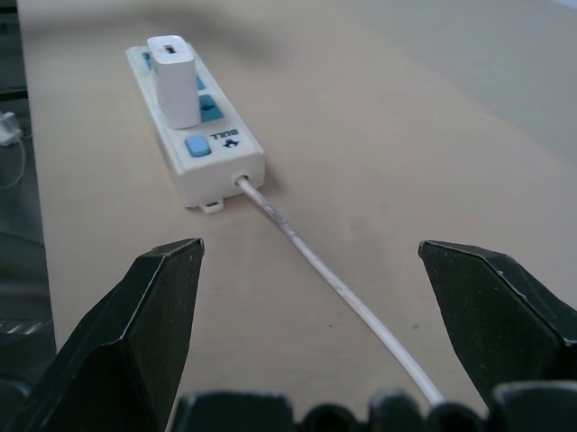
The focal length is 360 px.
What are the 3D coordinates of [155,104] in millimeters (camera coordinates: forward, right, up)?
(256, -93, 80)

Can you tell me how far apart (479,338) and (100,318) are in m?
0.075

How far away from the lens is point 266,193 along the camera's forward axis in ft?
0.853

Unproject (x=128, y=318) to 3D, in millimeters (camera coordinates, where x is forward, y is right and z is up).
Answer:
(61, -27, -18)

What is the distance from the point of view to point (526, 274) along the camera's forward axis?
70 millimetres

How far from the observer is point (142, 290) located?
0.066 meters

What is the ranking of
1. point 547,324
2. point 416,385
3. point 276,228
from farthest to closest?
point 276,228 > point 416,385 > point 547,324

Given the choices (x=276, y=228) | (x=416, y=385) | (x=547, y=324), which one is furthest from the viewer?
(x=276, y=228)

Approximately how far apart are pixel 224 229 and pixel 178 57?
0.110m

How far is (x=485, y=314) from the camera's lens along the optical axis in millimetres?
73

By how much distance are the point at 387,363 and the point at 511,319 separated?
0.130 meters

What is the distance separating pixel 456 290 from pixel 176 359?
0.218ft

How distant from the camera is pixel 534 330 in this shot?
0.201ft

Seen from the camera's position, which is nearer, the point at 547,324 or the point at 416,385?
the point at 547,324

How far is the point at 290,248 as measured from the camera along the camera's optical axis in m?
0.230

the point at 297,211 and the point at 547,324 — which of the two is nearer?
the point at 547,324

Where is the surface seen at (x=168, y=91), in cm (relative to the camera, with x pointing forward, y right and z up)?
(21.9, -7.1, 7.7)

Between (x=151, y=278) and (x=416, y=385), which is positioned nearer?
(x=151, y=278)

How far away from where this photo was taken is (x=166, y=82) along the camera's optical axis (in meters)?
0.215

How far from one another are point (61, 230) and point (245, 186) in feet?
0.397

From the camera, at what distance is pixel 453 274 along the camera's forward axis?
0.086m

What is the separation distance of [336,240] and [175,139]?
0.125m

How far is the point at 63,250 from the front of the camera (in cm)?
21.7
